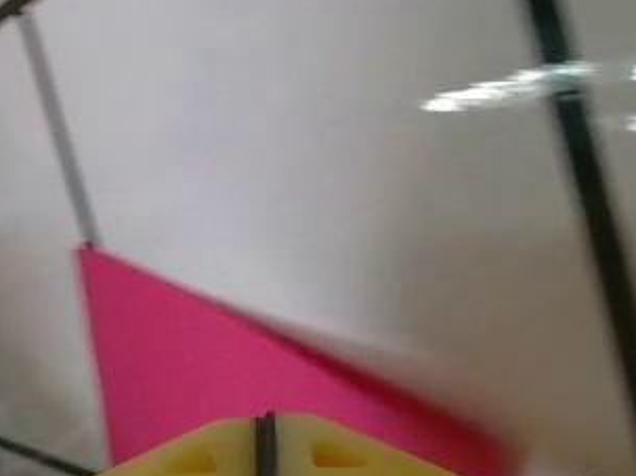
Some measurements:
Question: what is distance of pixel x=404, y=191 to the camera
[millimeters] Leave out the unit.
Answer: 96

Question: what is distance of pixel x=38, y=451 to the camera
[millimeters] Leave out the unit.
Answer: 208

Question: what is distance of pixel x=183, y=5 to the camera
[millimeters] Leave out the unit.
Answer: 112

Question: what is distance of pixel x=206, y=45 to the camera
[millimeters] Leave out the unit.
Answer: 112

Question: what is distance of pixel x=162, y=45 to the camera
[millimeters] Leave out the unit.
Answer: 119

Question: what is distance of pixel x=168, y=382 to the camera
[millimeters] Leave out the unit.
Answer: 148

